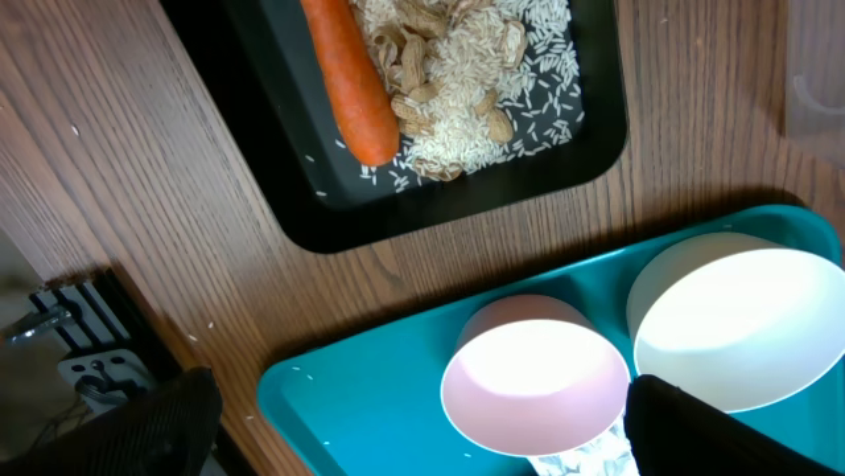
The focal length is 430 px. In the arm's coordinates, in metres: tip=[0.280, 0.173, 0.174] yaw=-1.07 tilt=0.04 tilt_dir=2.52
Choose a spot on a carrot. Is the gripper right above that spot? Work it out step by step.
Carrot: at (359, 99)
Going straight down, the gripper lands at: (432, 160)
Offset right in the picture ≈ -0.037 m
Offset up in the picture ≈ 0.037 m
Picture right, in the arm's axes = (cos(yaw), sin(yaw)) = (cos(-1.07), sin(-1.07)) = (0.480, -0.877)
Picture up, in the arm's axes = (-sin(yaw), cos(yaw)) = (0.877, 0.480)
Move = offset right × picture right + offset up × picture up = -0.037 × (0.480, -0.877) + 0.037 × (0.877, 0.480) = (0.015, 0.050) m
Target = tip + move = (0.280, 0.173) + (0.015, 0.050) = (0.295, 0.223) m
Length of the move = √(0.015² + 0.050²) = 0.052 m
Lined up (within 0.02 m)? 0.052 ≥ 0.02, so no
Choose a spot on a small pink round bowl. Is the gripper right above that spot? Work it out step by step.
Small pink round bowl: at (535, 382)
Going straight down, the gripper lands at: (432, 160)
Offset right in the picture ≈ 0.081 m
Offset up in the picture ≈ -0.171 m
Picture right, in the arm's axes = (cos(yaw), sin(yaw)) = (cos(-1.07), sin(-1.07)) = (0.480, -0.877)
Picture up, in the arm's axes = (-sin(yaw), cos(yaw)) = (0.877, 0.480)
Move = offset right × picture right + offset up × picture up = 0.081 × (0.480, -0.877) + (-0.171) × (0.877, 0.480) = (-0.111, -0.153) m
Target = tip + move = (0.280, 0.173) + (-0.111, -0.153) = (0.169, 0.020) m
Length of the move = √((-0.111)² + (-0.153)²) = 0.189 m
Lined up (within 0.02 m)? 0.189 ≥ 0.02, so no
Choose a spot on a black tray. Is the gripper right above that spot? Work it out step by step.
Black tray: at (244, 35)
Going straight down, the gripper lands at: (432, 160)
Offset right in the picture ≈ -0.101 m
Offset up in the picture ≈ 0.066 m
Picture right, in the arm's axes = (cos(yaw), sin(yaw)) = (cos(-1.07), sin(-1.07)) = (0.480, -0.877)
Picture up, in the arm's axes = (-sin(yaw), cos(yaw)) = (0.877, 0.480)
Move = offset right × picture right + offset up × picture up = -0.101 × (0.480, -0.877) + 0.066 × (0.877, 0.480) = (0.009, 0.120) m
Target = tip + move = (0.280, 0.173) + (0.009, 0.120) = (0.289, 0.293) m
Length of the move = √(0.009² + 0.120²) = 0.120 m
Lined up (within 0.02 m)? 0.120 ≥ 0.02, so no
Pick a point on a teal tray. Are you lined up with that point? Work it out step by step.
Teal tray: at (347, 396)
Going straight down, the gripper lands at: (432, 160)
Offset right in the picture ≈ -0.066 m
Offset up in the picture ≈ -0.200 m
Picture right, in the arm's axes = (cos(yaw), sin(yaw)) = (cos(-1.07), sin(-1.07)) = (0.480, -0.877)
Picture up, in the arm's axes = (-sin(yaw), cos(yaw)) = (0.877, 0.480)
Move = offset right × picture right + offset up × picture up = -0.066 × (0.480, -0.877) + (-0.200) × (0.877, 0.480) = (-0.207, -0.038) m
Target = tip + move = (0.280, 0.173) + (-0.207, -0.038) = (0.073, 0.135) m
Length of the move = √((-0.207)² + (-0.038)²) = 0.210 m
Lined up (within 0.02 m)? 0.210 ≥ 0.02, so no
